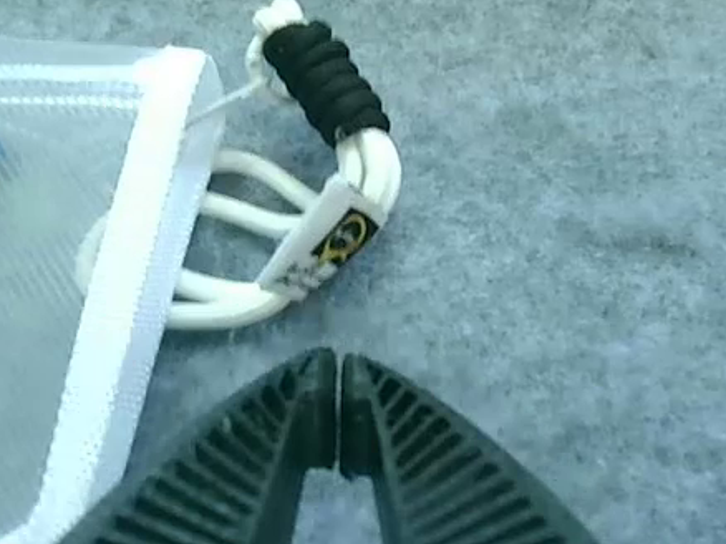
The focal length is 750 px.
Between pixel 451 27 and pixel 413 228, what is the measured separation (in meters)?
0.068

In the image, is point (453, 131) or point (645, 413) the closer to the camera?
point (645, 413)

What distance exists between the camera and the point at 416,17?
21.5 centimetres

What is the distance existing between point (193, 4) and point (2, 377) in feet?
0.383

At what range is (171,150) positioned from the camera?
165 mm

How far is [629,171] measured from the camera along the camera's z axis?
19.1 centimetres

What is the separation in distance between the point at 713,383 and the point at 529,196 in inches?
2.40

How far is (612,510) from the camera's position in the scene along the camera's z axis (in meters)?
0.158

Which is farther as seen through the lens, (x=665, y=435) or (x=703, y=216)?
(x=703, y=216)

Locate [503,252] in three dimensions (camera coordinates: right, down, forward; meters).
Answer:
(0.034, -0.005, 0.182)

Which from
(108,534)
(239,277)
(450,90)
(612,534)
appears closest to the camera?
(108,534)

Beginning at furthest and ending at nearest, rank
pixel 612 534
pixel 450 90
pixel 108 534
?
pixel 450 90 > pixel 612 534 > pixel 108 534

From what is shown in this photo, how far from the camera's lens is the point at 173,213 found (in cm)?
17.1

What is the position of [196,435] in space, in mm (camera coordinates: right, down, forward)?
(-22, 22, 103)

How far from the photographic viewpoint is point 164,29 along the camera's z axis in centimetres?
21.5

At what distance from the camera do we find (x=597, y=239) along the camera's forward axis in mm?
183

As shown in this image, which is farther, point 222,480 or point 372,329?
point 372,329

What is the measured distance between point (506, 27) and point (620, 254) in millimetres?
77

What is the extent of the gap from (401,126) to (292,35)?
0.129 feet

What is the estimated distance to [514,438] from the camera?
0.164 m

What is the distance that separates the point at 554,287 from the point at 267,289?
0.068 m

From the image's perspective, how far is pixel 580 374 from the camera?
169 mm

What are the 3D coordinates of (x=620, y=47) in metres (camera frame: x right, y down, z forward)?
(0.074, -0.064, 0.209)
